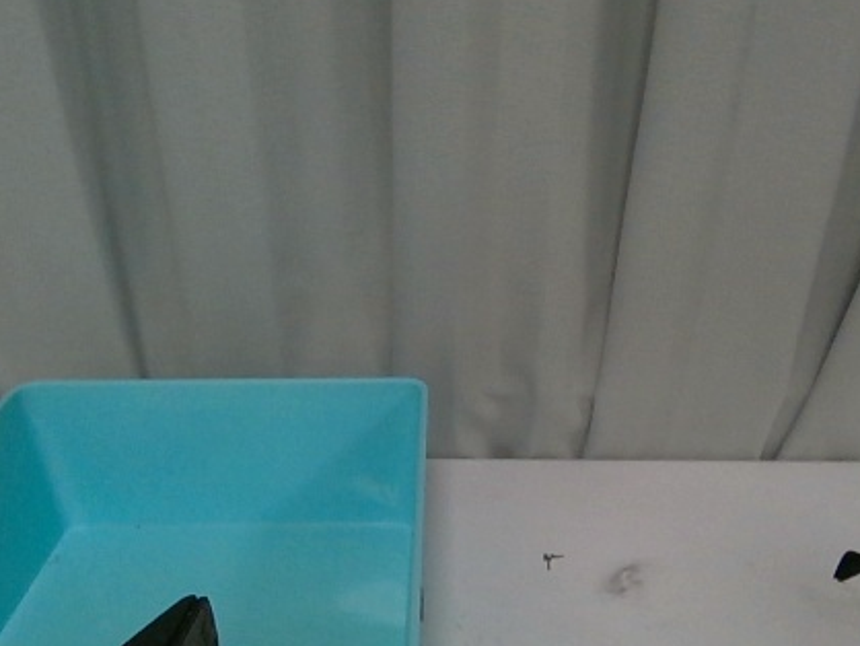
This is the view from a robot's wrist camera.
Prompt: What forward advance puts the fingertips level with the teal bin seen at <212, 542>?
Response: 32.8 centimeters forward.

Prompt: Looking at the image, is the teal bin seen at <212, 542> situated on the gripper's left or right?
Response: The answer is left.

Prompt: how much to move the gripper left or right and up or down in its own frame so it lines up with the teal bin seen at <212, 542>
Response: Move the gripper 16.0 centimeters left and 24.5 centimeters down.

